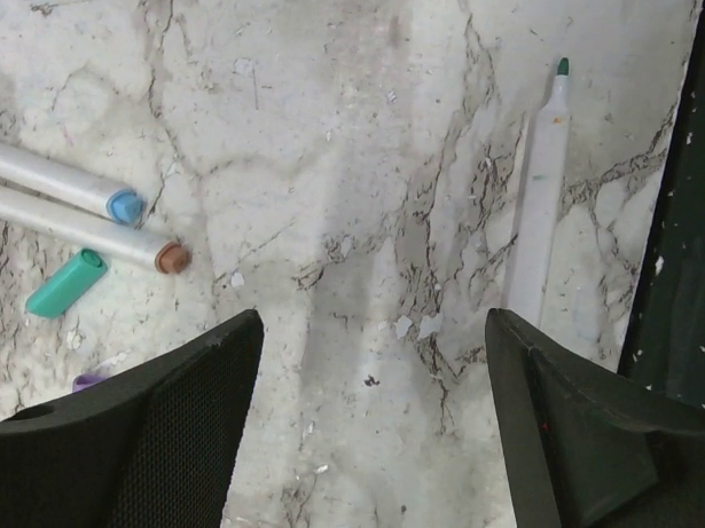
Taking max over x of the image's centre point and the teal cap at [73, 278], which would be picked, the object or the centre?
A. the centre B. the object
A

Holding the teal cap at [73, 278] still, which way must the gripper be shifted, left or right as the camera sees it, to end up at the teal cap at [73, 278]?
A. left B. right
A

